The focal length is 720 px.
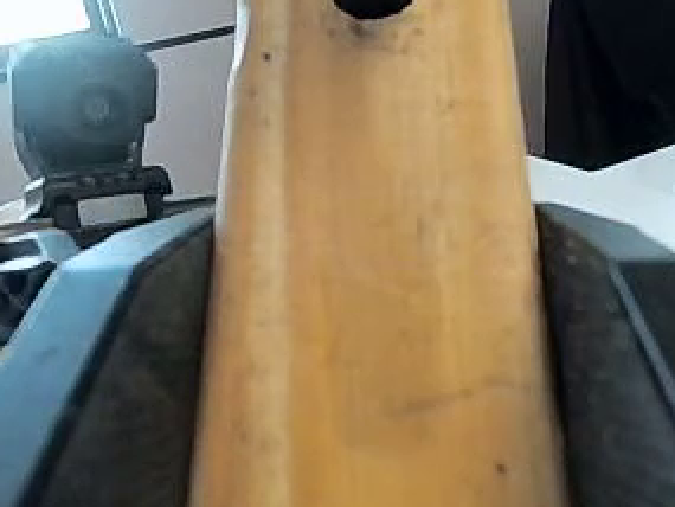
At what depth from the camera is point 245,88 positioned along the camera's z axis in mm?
94

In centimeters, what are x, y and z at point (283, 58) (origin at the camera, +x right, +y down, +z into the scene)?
(-0.7, -2.5, 9.2)

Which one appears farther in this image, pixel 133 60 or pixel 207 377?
pixel 133 60

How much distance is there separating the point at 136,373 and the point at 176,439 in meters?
0.01

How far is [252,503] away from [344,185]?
0.04 metres

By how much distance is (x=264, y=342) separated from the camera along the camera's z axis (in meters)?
0.08

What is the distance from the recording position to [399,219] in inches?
3.33

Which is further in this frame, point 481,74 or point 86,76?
point 86,76

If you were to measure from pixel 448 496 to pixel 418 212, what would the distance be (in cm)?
3.1

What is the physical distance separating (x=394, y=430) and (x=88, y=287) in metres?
0.04

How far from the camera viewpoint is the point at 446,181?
3.38 inches

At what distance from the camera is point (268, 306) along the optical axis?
0.08 metres

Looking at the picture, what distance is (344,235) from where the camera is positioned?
84 millimetres

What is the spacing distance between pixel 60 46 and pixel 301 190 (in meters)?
0.19

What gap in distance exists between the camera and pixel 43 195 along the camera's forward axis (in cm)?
25.4

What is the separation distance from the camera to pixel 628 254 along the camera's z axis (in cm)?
7.5

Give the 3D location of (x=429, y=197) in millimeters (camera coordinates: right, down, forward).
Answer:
(11, -7, 85)

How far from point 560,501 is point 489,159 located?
0.129 ft

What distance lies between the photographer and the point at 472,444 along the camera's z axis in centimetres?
7.8

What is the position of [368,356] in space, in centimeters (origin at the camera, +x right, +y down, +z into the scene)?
(0.4, 1.1, 8.1)
